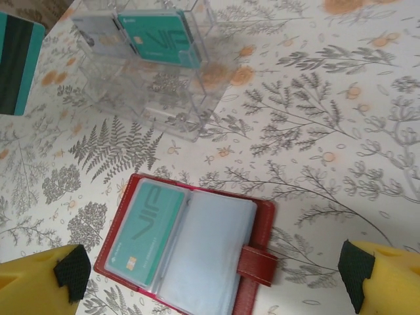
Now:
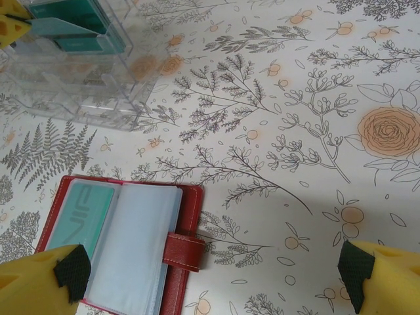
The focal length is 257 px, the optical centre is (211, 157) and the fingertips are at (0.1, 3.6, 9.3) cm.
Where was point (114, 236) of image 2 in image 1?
[184, 240]
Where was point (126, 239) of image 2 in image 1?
[197, 244]
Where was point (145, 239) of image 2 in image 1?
[217, 247]
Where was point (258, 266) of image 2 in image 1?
[332, 290]
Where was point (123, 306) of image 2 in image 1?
[194, 308]
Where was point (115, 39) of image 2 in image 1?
[195, 54]
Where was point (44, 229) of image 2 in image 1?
[113, 222]
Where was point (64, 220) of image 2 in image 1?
[133, 217]
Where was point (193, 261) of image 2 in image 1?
[266, 275]
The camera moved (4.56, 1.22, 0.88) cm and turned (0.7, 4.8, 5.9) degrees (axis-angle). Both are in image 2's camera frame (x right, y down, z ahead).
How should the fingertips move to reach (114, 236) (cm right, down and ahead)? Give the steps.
Match in image 1: (184, 240)
Lens distortion: small
Corrected for the turn = (184, 240) rotated by (-0.7, -4.8, -5.9) degrees = (171, 248)
Parallax in x = 171 - 114 = 57 px
Pixels from centre = 171 - 211 = -40 px
Depth = (focal length * move right - pixels from centre * move ahead) / parallax = (257 * 4.56 - (-40) * 0.88) / 57 = (1171.92 - (-35.2)) / 57 = 1207.12 / 57 = 21.2 cm
Right of the camera = (x - centre x) * depth / focal length = (114 - 211) * 21.2 / 257 = -8.0 cm
Down from the camera = (y - centre y) * depth / focal length = (236 - 157) * 21.2 / 257 = 6.5 cm
Offset = (right, down, depth) - fingertips = (-8.0, 6.5, 21.2) - (0.1, 3.6, 9.3) = (-8.1, 2.9, 11.9) cm
Would the fingertips close on that exact spot? no
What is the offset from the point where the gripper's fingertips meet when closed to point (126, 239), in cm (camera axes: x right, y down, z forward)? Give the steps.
Match in image 1: (197, 244)
Lens distortion: small
Corrected for the turn = (197, 244) rotated by (-0.7, -4.8, -5.9) degrees = (185, 250)
Parallax in x = 185 - 126 = 59 px
Pixels from centre = 185 - 211 = -26 px
Depth = (focal length * move right - pixels from centre * move ahead) / parallax = (257 * 4.56 - (-26) * 0.88) / 59 = (1171.92 - (-22.88)) / 59 = 1194.8 / 59 = 20.3 cm
Right of the camera = (x - centre x) * depth / focal length = (126 - 211) * 20.3 / 257 = -6.7 cm
Down from the camera = (y - centre y) * depth / focal length = (239 - 157) * 20.3 / 257 = 6.5 cm
Offset = (right, down, depth) - fingertips = (-6.7, 6.5, 20.3) - (0.1, 3.6, 9.3) = (-6.8, 2.9, 11.0) cm
Would the fingertips close on that exact spot? no
